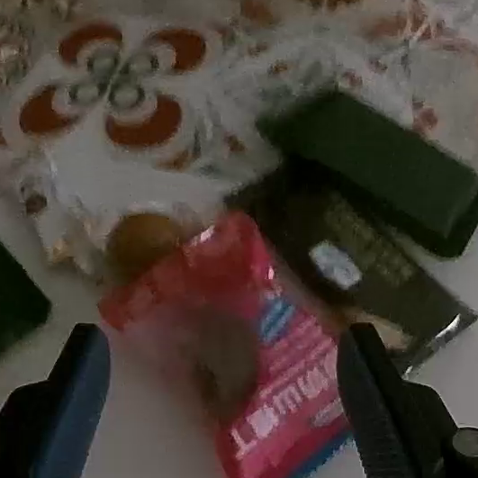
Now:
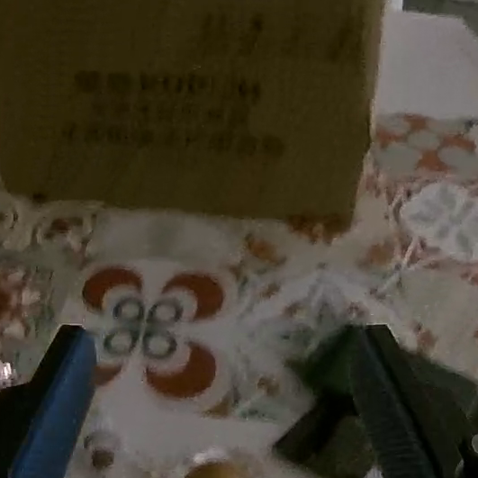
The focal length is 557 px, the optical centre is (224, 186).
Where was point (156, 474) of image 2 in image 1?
[88, 223]
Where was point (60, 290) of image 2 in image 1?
[39, 46]
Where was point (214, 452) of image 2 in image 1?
[156, 204]
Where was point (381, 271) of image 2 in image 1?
[386, 43]
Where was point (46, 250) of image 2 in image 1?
[34, 12]
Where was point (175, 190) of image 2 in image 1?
out of view
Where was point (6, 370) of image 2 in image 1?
out of view
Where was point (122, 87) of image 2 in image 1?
out of view
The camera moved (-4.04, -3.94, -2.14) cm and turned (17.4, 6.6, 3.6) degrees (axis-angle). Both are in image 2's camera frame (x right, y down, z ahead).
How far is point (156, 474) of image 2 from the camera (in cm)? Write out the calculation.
In image 1: (88, 223)
Lens distortion: too large to triangulate
Depth ≈ 19.8 cm
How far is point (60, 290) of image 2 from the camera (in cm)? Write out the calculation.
In image 1: (39, 46)
Lens distortion: too large to triangulate
Depth ≈ 28.8 cm
